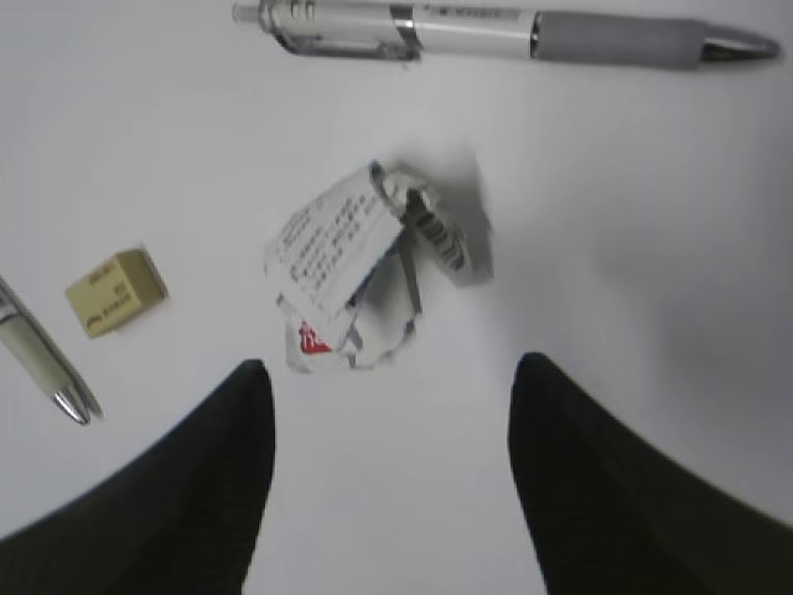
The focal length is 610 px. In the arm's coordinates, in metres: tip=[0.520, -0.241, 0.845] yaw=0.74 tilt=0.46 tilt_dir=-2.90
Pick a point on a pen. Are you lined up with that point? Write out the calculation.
Pen: pixel (20, 337)
Going straight down, the gripper lands at: (477, 316)
Error right in the picture ≈ -0.186 m
Error up in the picture ≈ -0.027 m
Picture right, in the arm's axes = (cos(yaw), sin(yaw)) = (cos(0.74), sin(0.74)) = (0.738, 0.674)
Picture up, in the arm's axes = (-sin(yaw), cos(yaw)) = (-0.674, 0.738)
Move = error right × picture right + error up × picture up = -0.186 × (0.738, 0.674) + (-0.027) × (-0.674, 0.738) = (-0.119, -0.145) m
New position = tip + move = (0.520, -0.241) + (-0.119, -0.145) = (0.401, -0.386) m
Distance to move = √((-0.119)² + (-0.145)²) = 0.188 m
Lined up (within 0.02 m)? 0.188 ≥ 0.02, so no
